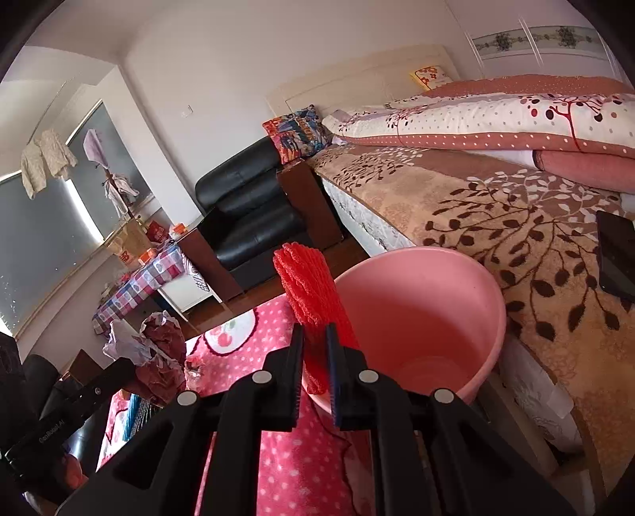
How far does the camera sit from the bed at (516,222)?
0.242 metres.
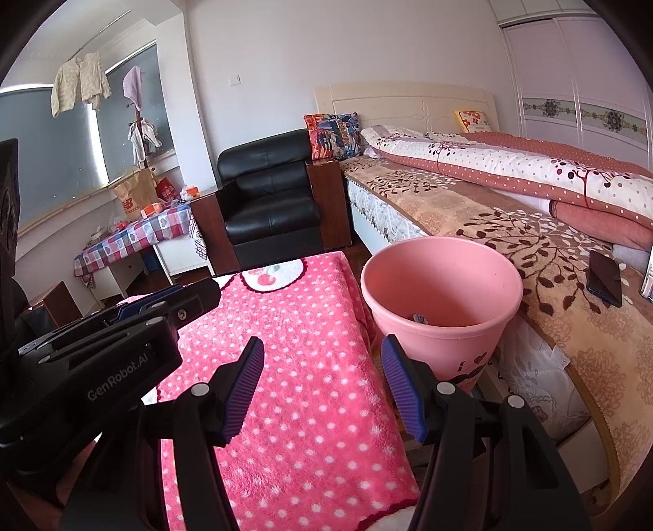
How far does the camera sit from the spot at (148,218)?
1.371 metres.
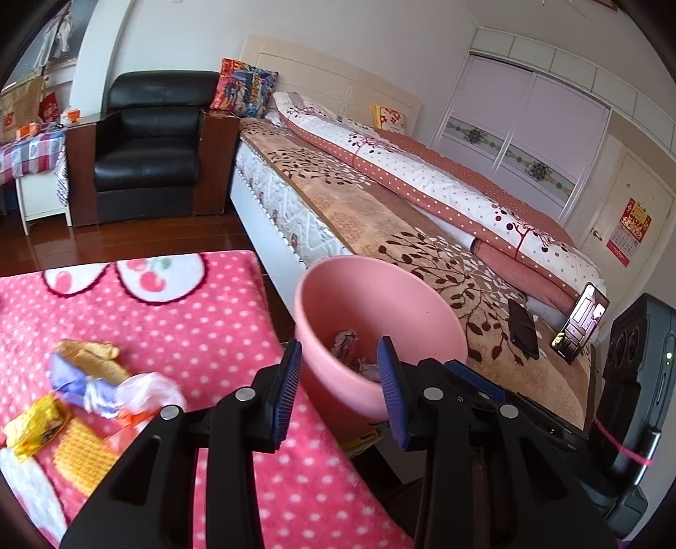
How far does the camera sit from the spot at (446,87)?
2.150 metres.
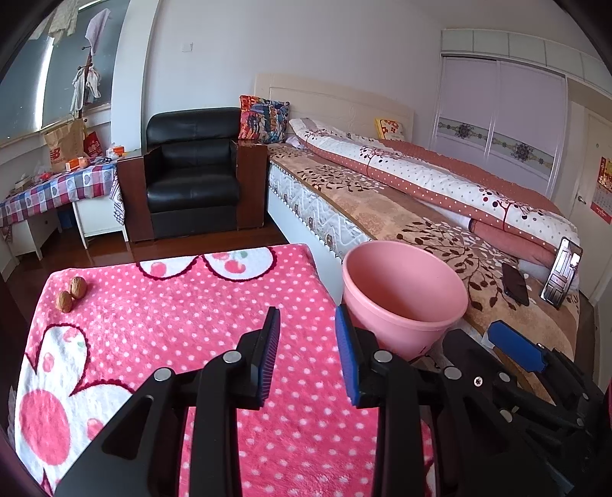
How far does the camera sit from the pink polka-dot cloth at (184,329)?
0.259 metres.
